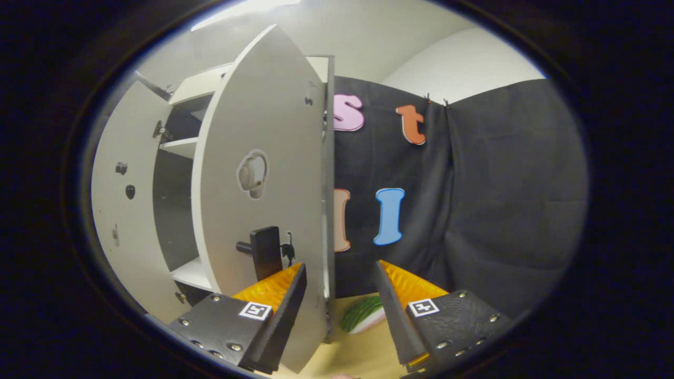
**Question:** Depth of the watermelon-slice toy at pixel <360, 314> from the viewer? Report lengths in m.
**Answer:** Somewhere near 0.543m.

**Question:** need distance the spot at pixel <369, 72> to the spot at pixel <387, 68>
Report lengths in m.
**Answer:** Around 0.274m, point to point.

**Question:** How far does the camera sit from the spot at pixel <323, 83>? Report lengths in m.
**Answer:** Close to 0.338m.

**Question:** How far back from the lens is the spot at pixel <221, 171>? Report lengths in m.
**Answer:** The spot at pixel <221, 171> sits about 0.148m away.

